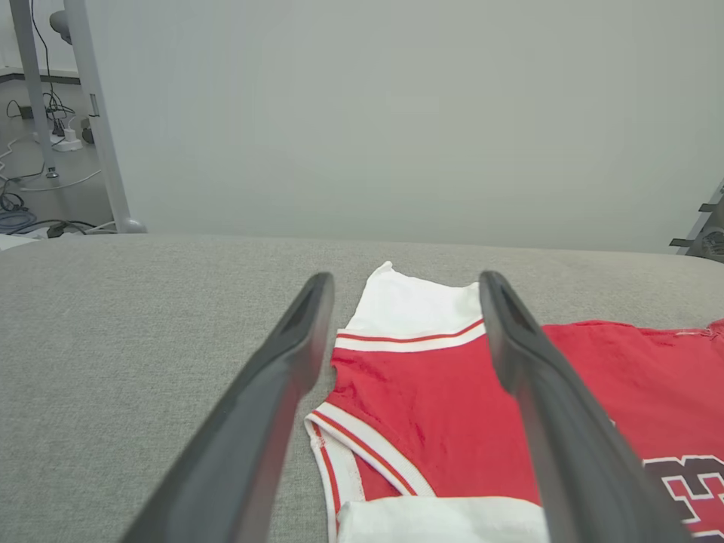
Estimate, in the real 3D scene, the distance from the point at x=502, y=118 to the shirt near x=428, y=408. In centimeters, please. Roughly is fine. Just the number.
54
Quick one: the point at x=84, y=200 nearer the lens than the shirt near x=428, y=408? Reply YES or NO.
NO
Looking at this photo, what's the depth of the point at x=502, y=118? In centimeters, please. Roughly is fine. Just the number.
61
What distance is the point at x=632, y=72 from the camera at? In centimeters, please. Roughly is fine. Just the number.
57
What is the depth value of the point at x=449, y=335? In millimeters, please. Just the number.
320
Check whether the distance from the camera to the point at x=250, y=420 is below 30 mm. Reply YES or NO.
NO
